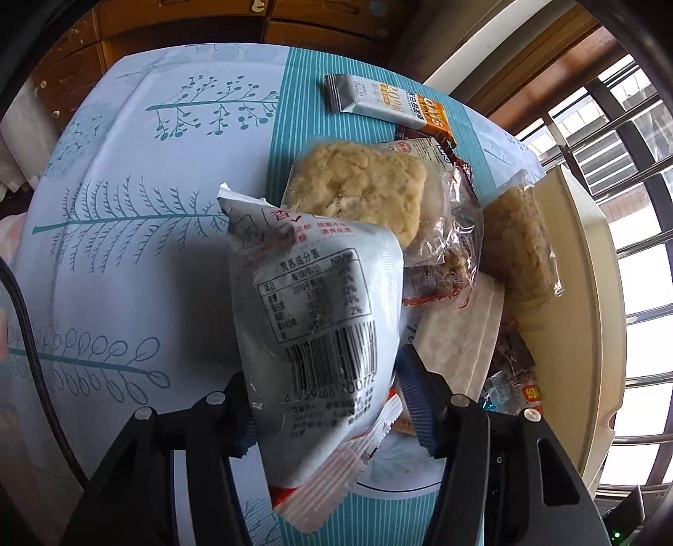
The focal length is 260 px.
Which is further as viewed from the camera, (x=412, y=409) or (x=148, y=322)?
(x=148, y=322)

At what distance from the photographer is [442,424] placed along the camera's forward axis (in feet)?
0.225

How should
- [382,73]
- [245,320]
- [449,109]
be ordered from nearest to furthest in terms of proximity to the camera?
[245,320], [382,73], [449,109]

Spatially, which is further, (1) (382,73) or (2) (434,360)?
(1) (382,73)

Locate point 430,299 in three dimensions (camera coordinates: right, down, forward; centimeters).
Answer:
(5.7, 0.9, 14.7)

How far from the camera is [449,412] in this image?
0.072 metres

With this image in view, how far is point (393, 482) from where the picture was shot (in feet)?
0.425

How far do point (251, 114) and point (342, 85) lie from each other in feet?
0.260

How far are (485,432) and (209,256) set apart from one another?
143mm

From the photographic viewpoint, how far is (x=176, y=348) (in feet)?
0.363

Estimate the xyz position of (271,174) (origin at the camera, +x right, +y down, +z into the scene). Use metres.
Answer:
(-0.039, -0.068, 0.147)

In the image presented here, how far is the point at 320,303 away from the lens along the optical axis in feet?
0.248

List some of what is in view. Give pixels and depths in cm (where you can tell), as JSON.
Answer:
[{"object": "white snack packet", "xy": [311, 294], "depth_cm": 7.6}, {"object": "bin", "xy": [589, 294]}, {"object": "beige packet", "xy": [463, 328], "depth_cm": 14.5}, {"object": "silver-orange bar", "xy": [387, 105], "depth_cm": 17.3}]

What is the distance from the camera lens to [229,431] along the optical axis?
2.68 inches

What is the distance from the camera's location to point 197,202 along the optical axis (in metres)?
0.129

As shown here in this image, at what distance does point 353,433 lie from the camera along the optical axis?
0.076 m

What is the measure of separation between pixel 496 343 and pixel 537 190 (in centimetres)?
13.3

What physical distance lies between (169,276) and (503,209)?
22.2 centimetres
